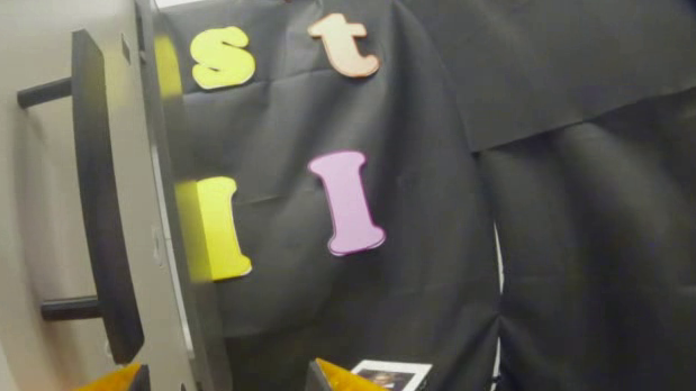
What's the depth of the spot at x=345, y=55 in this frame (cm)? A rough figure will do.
92 centimeters.
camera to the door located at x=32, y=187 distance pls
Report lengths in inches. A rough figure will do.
4 inches.
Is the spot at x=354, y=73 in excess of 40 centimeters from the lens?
Yes.
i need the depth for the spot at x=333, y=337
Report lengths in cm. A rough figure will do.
79 centimeters.
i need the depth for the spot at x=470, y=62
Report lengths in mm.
884 millimeters.
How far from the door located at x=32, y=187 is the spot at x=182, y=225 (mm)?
298 millimeters.
